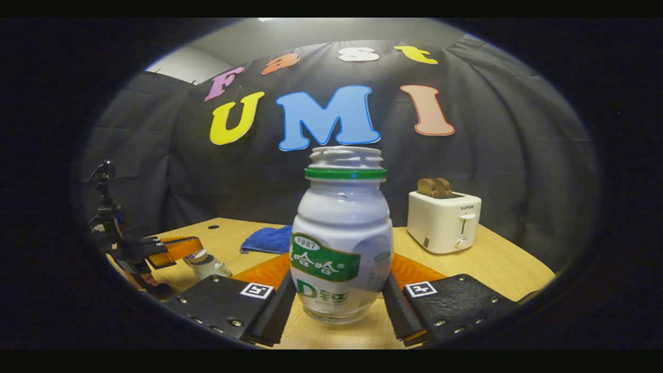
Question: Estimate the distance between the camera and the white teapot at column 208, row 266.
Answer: Roughly 7.3 inches.

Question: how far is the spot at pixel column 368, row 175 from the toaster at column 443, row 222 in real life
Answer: Roughly 12.0 inches.

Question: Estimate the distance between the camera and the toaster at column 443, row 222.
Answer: Roughly 10.6 inches.

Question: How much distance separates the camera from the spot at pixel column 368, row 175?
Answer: Roughly 3.0 inches.

